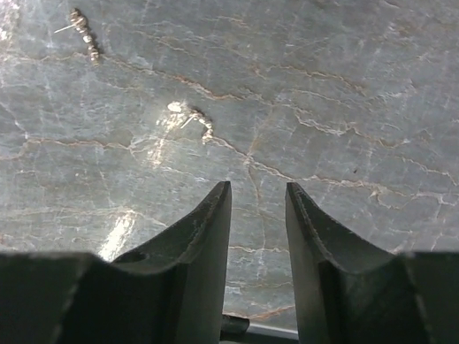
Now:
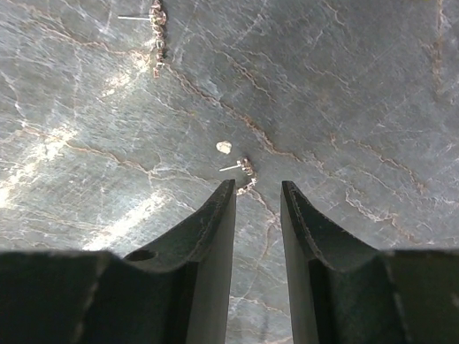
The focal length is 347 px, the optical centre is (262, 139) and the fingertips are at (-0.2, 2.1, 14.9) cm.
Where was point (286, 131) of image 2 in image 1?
[215, 76]
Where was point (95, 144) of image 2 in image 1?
[81, 136]
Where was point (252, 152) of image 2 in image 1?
[198, 104]
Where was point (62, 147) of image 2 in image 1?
[59, 146]
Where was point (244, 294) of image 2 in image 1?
[262, 244]
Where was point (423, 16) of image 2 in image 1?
out of view
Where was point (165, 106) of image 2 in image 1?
[116, 88]
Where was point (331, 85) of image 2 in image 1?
[229, 26]
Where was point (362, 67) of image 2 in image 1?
[245, 3]
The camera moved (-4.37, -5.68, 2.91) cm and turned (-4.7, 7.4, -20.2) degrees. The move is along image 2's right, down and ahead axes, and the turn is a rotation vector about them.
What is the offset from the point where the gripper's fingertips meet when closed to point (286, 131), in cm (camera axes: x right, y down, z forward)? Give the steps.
Match in image 1: (215, 76)
Lens distortion: small
Corrected for the turn = (215, 76) rotated by (4.7, -7.4, 20.2) degrees = (199, 24)
Shift in y = 24 - 131 = -107 px
Pixels from centre = 24 - 139 = -115 px
Depth = (focal length · move down - pixels from centre · move ahead) / shift = (347 · (-5.68) - (-115) · 2.91) / (-107) = (-1970.96 - (-334.65)) / (-107) = -1636.31 / (-107) = 15.3 cm
Right of the camera = (x - centre x) · depth / focal length = (286 - 262) · 15.3 / 347 = 1.1 cm
Down from the camera = (y - centre y) · depth / focal length = (131 - 139) · 15.3 / 347 = -0.4 cm
From the fingertips = (right, down, depth) - fingertips = (1.1, -0.4, 15.3) - (-0.2, 2.1, 14.9) = (1.3, -2.5, 0.4) cm
Between the fingers? no
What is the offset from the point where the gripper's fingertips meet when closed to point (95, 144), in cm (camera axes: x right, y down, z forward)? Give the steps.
Match in image 1: (81, 136)
Lens distortion: small
Corrected for the turn = (81, 136) rotated by (4.7, -7.4, 20.2) degrees = (37, 30)
Shift in y = 30 - 144 = -114 px
Pixels from centre = 30 - 139 = -109 px
Depth = (focal length · move down - pixels from centre · move ahead) / shift = (347 · (-5.68) - (-109) · 2.91) / (-114) = (-1970.96 - (-317.19)) / (-114) = -1653.77 / (-114) = 14.5 cm
Right of the camera = (x - centre x) · depth / focal length = (95 - 262) · 14.5 / 347 = -7.0 cm
Down from the camera = (y - centre y) · depth / focal length = (144 - 139) · 14.5 / 347 = 0.2 cm
From the fingertips = (right, down, depth) - fingertips = (-7.0, 0.2, 14.5) - (-0.2, 2.1, 14.9) = (-6.8, -1.9, -0.4) cm
Between the fingers? no
